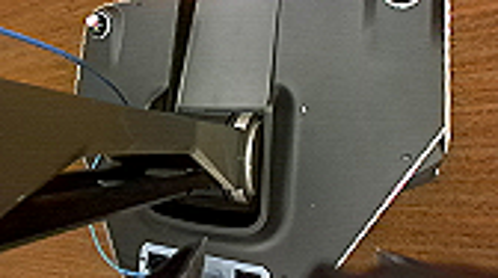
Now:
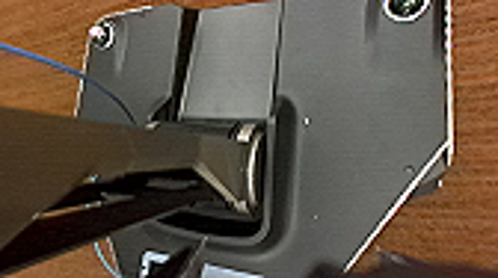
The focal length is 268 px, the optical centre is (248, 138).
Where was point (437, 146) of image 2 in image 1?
[434, 134]
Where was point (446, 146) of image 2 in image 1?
[443, 133]
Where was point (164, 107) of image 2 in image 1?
[161, 98]
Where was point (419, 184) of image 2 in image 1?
[416, 172]
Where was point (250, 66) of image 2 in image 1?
[247, 56]
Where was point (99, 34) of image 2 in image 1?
[96, 24]
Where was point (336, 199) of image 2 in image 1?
[333, 188]
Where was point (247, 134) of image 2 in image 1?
[244, 122]
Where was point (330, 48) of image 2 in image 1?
[328, 36]
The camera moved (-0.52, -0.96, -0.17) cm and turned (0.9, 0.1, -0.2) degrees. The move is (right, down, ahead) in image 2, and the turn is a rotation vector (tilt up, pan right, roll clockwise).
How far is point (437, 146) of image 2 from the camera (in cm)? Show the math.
Same point in image 1: (434, 134)
Lens distortion: small
Without the rotation = (434, 134) rotated by (-0.9, -0.1, 0.2) degrees = (433, 139)
Disparity in y = 139 - 146 = -7 px, too small to triangulate
Depth ≈ 33.8 cm
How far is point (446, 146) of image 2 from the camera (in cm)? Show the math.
Same point in image 1: (443, 133)
Lens distortion: small
Without the rotation = (443, 133) rotated by (-0.9, -0.1, 0.2) degrees = (442, 138)
Disparity in y = 138 - 146 = -8 px, too small to triangulate
Depth ≈ 33.3 cm
